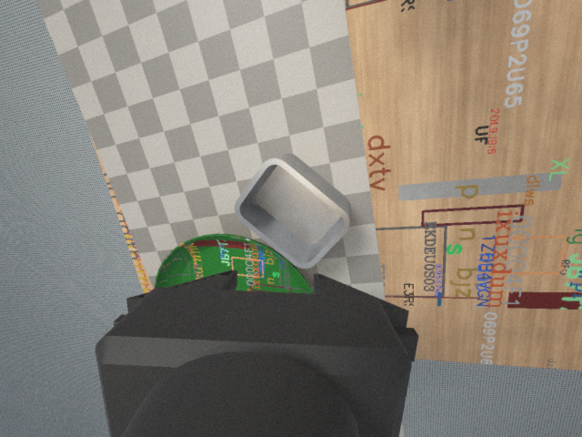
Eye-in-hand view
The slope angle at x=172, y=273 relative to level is 40°.
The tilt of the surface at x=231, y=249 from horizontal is 0°.
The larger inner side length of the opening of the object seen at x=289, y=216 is 68 millimetres.
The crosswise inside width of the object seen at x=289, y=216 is 50 millimetres.
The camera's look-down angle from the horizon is 67°.
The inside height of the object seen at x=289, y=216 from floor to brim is 36 millimetres.
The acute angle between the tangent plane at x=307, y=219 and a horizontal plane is 0°.
